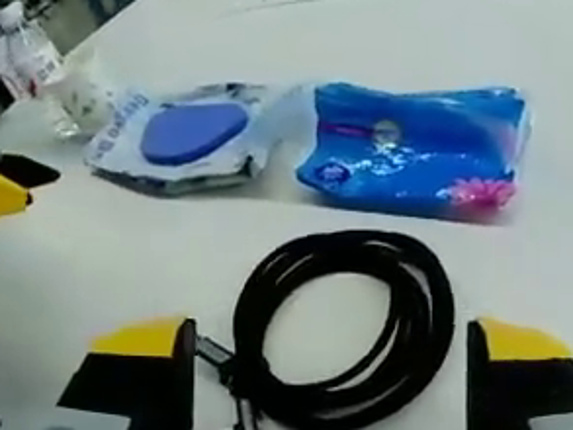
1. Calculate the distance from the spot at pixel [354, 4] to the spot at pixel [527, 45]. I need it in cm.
22.7 cm.
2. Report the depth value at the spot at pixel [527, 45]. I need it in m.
0.286 m.
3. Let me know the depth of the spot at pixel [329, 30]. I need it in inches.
16.2 in.
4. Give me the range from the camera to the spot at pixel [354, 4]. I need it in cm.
43.9 cm.
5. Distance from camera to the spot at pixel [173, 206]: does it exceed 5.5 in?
Yes.
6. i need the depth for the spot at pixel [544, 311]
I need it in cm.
16.0 cm.
